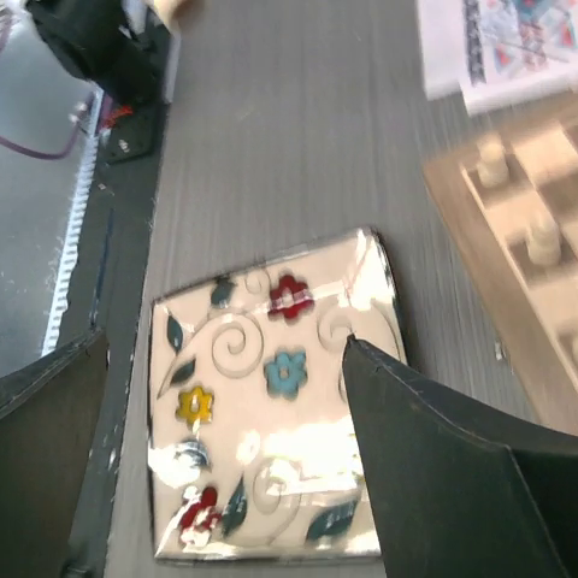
Horizontally in the frame, is the flowered plate near column 253, row 456 to the right or left of the hand? Format: JSON
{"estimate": "right"}
With respect to the flowered plate near column 253, row 456, is the board near column 561, row 149 on the right or the left as seen in the photo? Format: JSON
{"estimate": "right"}
For moving the board near column 561, row 149 to the flowered plate near column 253, row 456, state the direction in the image: up or down. Format: JSON
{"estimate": "down"}
If the gripper were moved 40 cm forward, would its fingertips pass beyond the board near column 561, row 149? Format: JSON
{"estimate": true}
